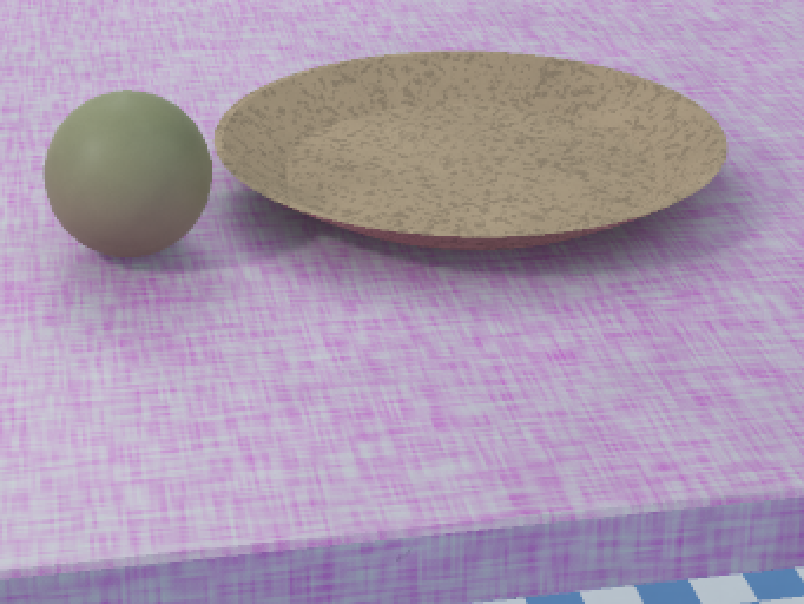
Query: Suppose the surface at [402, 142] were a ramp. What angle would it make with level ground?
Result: 0°
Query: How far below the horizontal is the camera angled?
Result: 26°
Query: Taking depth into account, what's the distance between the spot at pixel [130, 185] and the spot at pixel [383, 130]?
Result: 18.6 cm
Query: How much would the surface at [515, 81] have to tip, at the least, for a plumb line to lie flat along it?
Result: 59°
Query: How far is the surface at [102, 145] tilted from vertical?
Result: 41°
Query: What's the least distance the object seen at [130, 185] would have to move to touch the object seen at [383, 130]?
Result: 1.6 cm
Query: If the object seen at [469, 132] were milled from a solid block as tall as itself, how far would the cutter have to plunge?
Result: 1.7 cm
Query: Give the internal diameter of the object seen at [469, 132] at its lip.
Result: 21.7 cm
